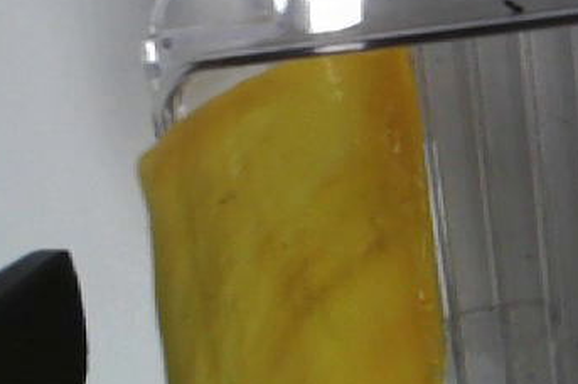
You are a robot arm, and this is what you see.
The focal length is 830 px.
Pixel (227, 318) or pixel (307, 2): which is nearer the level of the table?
pixel (307, 2)
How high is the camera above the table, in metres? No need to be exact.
approximately 0.17m
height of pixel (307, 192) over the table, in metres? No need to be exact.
approximately 0.02m
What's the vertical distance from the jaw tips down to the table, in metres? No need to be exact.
approximately 0.06m
